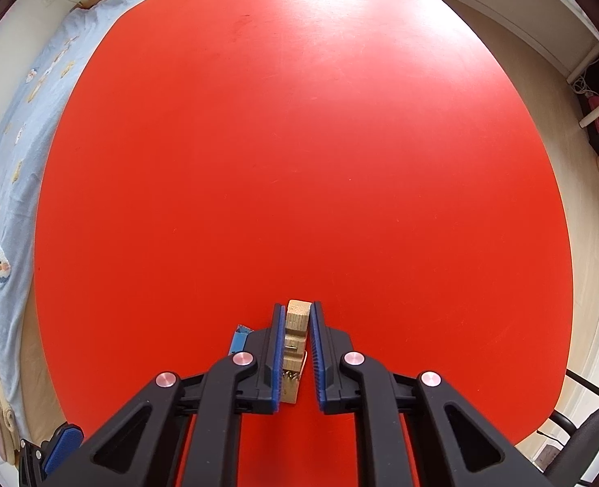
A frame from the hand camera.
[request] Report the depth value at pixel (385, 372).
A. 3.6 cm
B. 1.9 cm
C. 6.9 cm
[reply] C.
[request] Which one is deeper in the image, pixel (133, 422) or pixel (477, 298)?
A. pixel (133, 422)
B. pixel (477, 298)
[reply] B.
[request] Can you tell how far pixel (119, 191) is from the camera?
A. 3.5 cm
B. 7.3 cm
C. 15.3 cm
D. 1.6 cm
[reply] C.
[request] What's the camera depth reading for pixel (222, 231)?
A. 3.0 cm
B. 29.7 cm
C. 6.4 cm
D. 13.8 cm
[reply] D.
